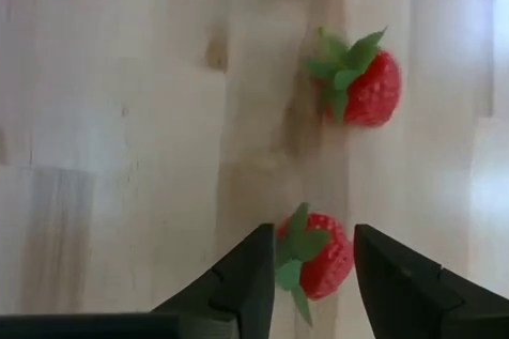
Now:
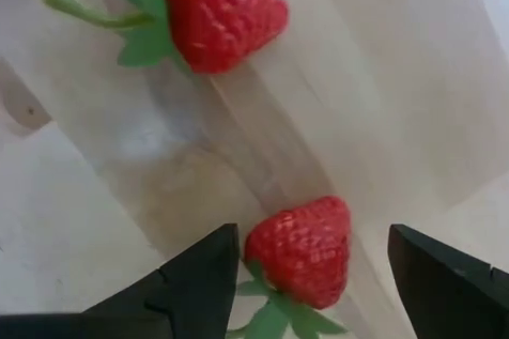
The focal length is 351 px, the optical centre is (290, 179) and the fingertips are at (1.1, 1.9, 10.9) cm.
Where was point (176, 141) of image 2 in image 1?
[281, 138]
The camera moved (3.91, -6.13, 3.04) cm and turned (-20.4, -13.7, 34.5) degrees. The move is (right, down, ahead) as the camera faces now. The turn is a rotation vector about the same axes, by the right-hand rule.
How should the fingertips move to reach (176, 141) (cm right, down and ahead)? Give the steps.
In image 1: (281, 138)
Lens distortion: small
Corrected for the turn = (281, 138) rotated by (20.4, 13.7, -34.5) degrees = (300, -6)
Parallax in y = -6 - 141 = -147 px
Pixels from centre = -6 - 179 = -185 px
Depth = (focal length × move down - pixels from centre × move ahead) / parallax = (351 × (-6.13) - (-185) × 3.04) / (-147) = (-2151.63 - (-562.4)) / (-147) = -1589.23 / (-147) = 10.8 cm
Right of the camera = (x - centre x) × depth / focal length = (176 - 290) × 10.8 / 351 = -3.5 cm
Down from the camera = (y - centre y) × depth / focal length = (141 - 179) × 10.8 / 351 = -1.2 cm
From the fingertips = (right, down, depth) - fingertips = (-3.5, -1.2, 10.8) - (1.1, 1.9, 10.9) = (-4.6, -3.1, -0.1) cm
Is that point where the fingertips would close? no
